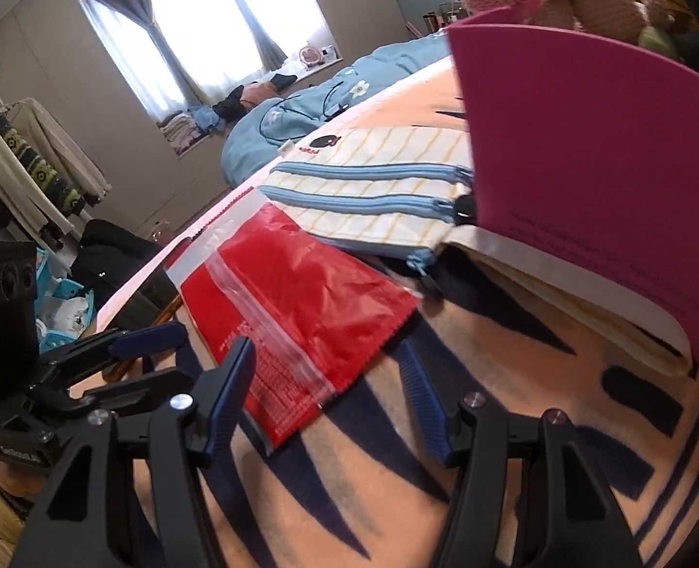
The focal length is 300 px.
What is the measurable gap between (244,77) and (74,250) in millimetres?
1719

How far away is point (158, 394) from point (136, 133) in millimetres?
1985

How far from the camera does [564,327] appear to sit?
10.2 centimetres

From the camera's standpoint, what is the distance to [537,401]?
0.299 feet

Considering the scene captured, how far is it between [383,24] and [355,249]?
2694 mm

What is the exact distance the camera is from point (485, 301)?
0.409 ft

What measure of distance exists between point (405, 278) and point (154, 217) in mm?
2070

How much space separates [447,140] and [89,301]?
1074 mm

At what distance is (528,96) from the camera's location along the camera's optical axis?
2.52 inches

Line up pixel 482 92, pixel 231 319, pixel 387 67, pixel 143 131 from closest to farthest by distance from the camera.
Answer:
pixel 482 92
pixel 231 319
pixel 387 67
pixel 143 131

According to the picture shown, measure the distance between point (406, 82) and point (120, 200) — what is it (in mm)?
1937

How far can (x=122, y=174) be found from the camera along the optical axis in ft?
4.56

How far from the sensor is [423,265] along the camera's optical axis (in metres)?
0.14

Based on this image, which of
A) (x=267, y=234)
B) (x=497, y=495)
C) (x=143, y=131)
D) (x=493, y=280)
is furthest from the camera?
(x=143, y=131)

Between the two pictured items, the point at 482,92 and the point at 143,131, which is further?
the point at 143,131

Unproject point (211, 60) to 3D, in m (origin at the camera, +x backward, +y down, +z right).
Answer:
(-1.541, -1.610, -0.967)

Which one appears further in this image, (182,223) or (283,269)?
(182,223)

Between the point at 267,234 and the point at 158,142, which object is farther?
the point at 158,142

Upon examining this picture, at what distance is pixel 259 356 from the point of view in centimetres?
13.9

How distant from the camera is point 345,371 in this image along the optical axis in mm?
124

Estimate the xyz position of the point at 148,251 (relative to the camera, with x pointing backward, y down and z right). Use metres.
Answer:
(-1.179, -0.145, -0.945)

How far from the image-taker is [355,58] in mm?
1880

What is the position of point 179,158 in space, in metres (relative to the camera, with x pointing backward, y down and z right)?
(-1.589, -0.813, -1.096)
